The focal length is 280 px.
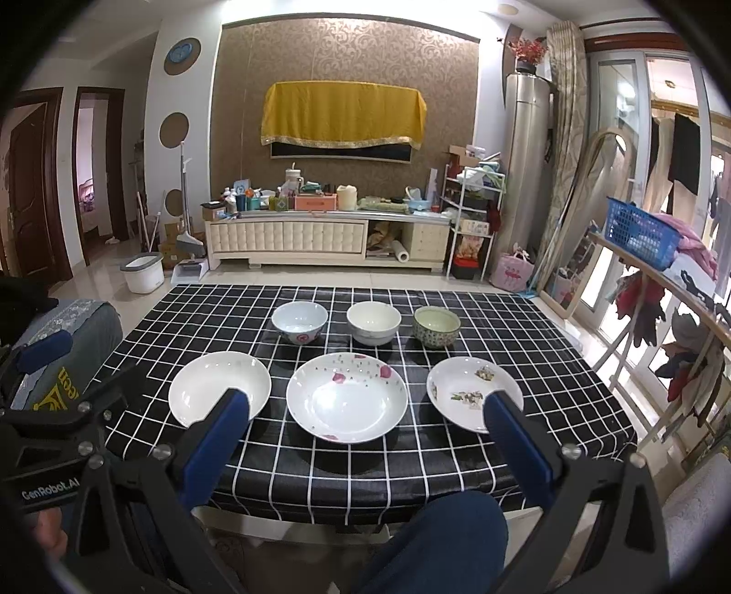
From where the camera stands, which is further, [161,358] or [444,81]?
[444,81]

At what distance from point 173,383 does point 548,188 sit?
8.031 feet

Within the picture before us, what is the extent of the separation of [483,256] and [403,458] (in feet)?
6.313

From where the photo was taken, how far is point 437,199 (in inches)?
80.36

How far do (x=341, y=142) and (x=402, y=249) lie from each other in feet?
3.021

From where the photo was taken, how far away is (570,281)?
6.359 feet

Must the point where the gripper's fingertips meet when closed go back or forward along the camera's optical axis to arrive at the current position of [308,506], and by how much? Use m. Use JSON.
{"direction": "forward", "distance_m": 0.157}

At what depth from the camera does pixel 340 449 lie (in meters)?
0.360

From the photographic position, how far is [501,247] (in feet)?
6.242

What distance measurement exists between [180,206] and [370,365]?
230.6cm

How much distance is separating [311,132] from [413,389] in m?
1.909

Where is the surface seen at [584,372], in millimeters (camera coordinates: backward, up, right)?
(-514, -153, 528)

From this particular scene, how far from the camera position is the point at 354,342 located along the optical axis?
1.907ft

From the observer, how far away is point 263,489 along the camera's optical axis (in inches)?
11.27

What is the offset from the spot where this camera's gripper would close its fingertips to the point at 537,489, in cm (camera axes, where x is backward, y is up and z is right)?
(6.5, -2.2, 5.5)

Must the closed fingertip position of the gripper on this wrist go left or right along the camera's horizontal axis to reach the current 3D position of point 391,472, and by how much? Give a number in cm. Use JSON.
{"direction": "right", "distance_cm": 3.3}

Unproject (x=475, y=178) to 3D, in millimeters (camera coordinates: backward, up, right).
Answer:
(-1647, 890, 739)

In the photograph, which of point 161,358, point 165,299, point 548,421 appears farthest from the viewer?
point 165,299

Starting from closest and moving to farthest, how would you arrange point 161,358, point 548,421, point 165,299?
point 548,421 < point 161,358 < point 165,299

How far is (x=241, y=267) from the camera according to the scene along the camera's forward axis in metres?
1.897

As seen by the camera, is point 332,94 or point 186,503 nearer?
point 186,503

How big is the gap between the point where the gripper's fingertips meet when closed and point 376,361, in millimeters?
361

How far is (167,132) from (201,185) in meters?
0.618

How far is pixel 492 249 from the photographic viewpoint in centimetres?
194.8

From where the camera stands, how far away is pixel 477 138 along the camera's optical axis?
71.77 inches

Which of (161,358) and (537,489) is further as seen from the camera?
(161,358)

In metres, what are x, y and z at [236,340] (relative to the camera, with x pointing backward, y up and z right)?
(-0.546, -0.066, -0.275)
